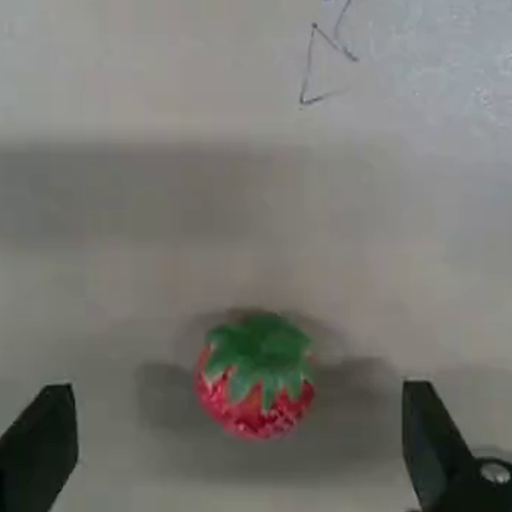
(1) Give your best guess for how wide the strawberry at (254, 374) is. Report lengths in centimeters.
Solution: The width across the strawberry at (254, 374) works out to 3.2 cm.
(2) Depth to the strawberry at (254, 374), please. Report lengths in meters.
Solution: The camera sees the strawberry at (254, 374) at a depth of 0.147 m.
